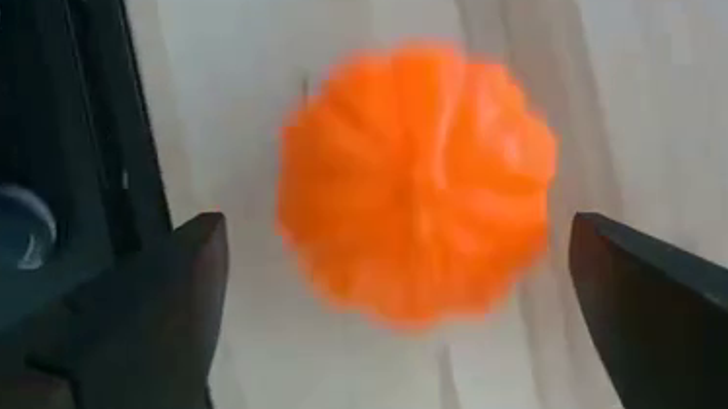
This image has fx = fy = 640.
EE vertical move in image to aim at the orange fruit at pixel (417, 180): Up
